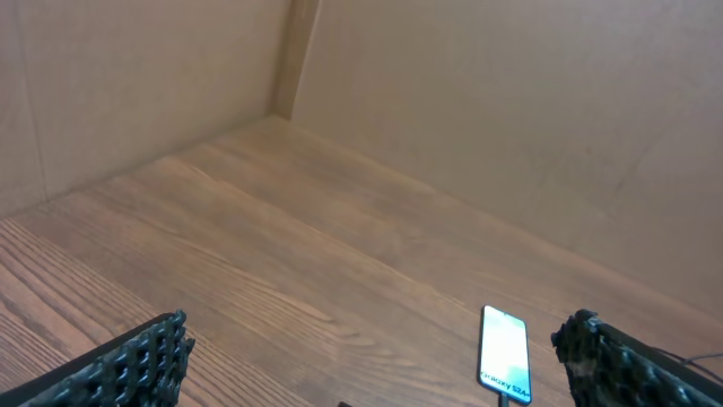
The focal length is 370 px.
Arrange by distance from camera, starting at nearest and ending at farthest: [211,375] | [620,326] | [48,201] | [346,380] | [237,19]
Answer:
[211,375] < [346,380] < [48,201] < [620,326] < [237,19]

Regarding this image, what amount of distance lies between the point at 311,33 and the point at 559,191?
71.6cm

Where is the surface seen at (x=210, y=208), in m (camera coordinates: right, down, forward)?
(-0.265, 0.006, 0.640)

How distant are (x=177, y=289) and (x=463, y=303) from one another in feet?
1.468

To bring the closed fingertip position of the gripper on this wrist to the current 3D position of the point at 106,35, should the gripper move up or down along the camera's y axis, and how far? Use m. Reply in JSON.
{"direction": "up", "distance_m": 0.282}

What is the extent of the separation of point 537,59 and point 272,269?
68.0 centimetres

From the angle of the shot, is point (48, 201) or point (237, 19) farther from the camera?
point (237, 19)

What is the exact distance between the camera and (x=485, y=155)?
0.886 meters

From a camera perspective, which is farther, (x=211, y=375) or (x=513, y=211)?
(x=513, y=211)

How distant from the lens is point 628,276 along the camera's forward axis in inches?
34.44

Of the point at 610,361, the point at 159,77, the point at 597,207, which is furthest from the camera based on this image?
the point at 597,207

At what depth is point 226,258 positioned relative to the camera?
1.835 feet

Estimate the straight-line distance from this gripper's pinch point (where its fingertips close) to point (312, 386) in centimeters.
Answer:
39.2

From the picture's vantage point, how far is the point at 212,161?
761 millimetres

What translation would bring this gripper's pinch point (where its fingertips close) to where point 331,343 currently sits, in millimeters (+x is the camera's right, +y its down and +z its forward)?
(-41, 152, 397)

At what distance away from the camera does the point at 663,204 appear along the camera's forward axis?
79.2cm

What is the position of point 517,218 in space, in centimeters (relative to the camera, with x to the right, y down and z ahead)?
(38.9, 3.5, 91.8)

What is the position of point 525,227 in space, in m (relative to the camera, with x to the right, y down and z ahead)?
(0.410, 0.057, 0.920)

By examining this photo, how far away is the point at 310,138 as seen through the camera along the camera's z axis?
982 millimetres

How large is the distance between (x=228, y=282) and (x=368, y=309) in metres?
0.210

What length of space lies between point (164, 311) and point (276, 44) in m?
0.722

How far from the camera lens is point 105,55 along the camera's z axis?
544 mm

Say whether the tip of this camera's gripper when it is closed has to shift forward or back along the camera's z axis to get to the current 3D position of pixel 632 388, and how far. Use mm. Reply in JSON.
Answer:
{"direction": "back", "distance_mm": 20}

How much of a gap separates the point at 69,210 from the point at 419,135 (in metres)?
0.717

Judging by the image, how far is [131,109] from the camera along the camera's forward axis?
0.624 m

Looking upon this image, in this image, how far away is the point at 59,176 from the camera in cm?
55.5
